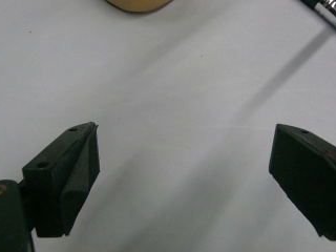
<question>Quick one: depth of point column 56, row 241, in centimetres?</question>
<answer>Approximately 10.0 cm.</answer>
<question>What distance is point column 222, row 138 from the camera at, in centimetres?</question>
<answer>Approximately 13.1 cm.</answer>
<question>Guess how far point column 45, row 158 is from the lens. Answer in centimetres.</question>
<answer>Approximately 6.5 cm.</answer>
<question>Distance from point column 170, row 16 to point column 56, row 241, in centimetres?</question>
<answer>Approximately 15.5 cm.</answer>
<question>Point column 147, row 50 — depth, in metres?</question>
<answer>Approximately 0.150 m.</answer>
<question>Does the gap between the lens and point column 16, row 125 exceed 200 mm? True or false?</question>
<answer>False.</answer>
